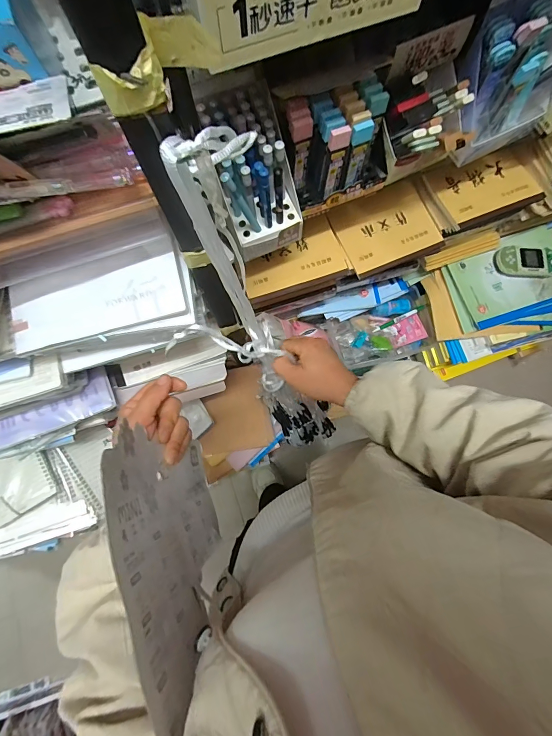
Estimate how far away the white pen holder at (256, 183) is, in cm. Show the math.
Endpoints: (228, 91), (280, 249)
Actual size ≈ 21.4 cm
Size in the image = √((280 - 228)² + (249 - 91)²) = 166 px
Focal length ≈ 360 px
Distance = focal length × actual size / size in the image = 360 × 21.4 / 166 = 46.4 cm
